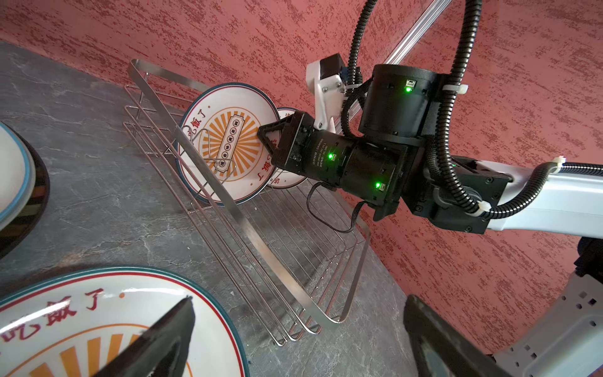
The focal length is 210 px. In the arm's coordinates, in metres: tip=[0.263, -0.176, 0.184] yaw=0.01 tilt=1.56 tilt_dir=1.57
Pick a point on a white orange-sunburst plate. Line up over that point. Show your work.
White orange-sunburst plate: at (84, 313)
Spot straight below the gripper: below the image
Gap right in the image ≈ -0.086 m
Gap up in the image ≈ 0.045 m
Image right, in the arm's axes = (cos(yaw), sin(yaw)) = (cos(0.01), sin(0.01)) = (1.000, 0.010)
Image up, in the arm's axes = (-sin(yaw), cos(yaw)) = (-0.010, 1.000)
Move = gap right × image right + gap up × image up = -0.086 × (1.000, 0.010) + 0.045 × (-0.010, 1.000) = (-0.086, 0.044) m
Goal = tip + move = (0.263, -0.176) + (-0.086, 0.044) = (0.177, -0.132) m
Distance to move = √((-0.086)² + 0.044²) = 0.097 m
Already lined up (within 0.02 m)? 0.097 ≥ 0.02, so no
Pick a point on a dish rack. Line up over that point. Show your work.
Dish rack: at (308, 264)
Spot straight below the gripper: below the image
Gap right in the image ≈ 0.169 m
Gap up in the image ≈ 0.253 m
Image right, in the arm's axes = (cos(yaw), sin(yaw)) = (cos(0.01), sin(0.01)) = (1.000, 0.010)
Image up, in the arm's axes = (-sin(yaw), cos(yaw)) = (-0.010, 1.000)
Move = gap right × image right + gap up × image up = 0.169 × (1.000, 0.010) + 0.253 × (-0.010, 1.000) = (0.166, 0.255) m
Goal = tip + move = (0.263, -0.176) + (0.166, 0.255) = (0.429, 0.079) m
Distance to move = √(0.166² + 0.255²) = 0.304 m
Already lined up (within 0.02 m)? 0.304 ≥ 0.02, so no
